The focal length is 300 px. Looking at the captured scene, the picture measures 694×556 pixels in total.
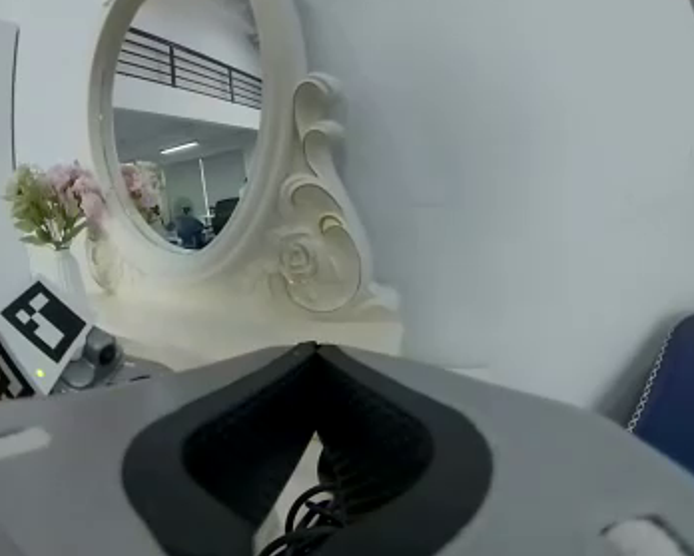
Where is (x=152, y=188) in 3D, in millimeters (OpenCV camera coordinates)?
(-400, -168, 528)

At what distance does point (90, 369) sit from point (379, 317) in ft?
1.038

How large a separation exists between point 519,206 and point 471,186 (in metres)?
0.067

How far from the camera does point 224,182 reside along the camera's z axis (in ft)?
1.489

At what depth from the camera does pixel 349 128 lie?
1.219 ft

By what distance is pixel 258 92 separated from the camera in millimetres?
376

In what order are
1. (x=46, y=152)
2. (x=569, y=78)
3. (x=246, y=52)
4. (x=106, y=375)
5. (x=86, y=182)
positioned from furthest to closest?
(x=46, y=152) > (x=86, y=182) > (x=246, y=52) > (x=569, y=78) > (x=106, y=375)

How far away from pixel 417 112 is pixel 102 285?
0.739m

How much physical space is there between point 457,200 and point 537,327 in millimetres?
210

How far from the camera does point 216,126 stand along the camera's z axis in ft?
1.410

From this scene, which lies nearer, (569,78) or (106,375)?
(106,375)

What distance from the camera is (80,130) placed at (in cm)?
45.8

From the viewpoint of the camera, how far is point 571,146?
311mm

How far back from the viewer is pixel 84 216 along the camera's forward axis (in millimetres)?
468

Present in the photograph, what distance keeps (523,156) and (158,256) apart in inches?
24.16

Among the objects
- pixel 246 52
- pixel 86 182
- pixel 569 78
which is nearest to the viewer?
pixel 569 78

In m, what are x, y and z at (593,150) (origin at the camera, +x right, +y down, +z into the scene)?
(0.316, -0.140, 0.305)

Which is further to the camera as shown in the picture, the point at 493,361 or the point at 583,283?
the point at 493,361

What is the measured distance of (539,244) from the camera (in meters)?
0.360

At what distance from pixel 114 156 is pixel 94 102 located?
12.9 cm

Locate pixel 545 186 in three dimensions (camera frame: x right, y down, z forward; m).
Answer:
(0.252, -0.102, 0.335)

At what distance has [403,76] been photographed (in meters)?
0.330
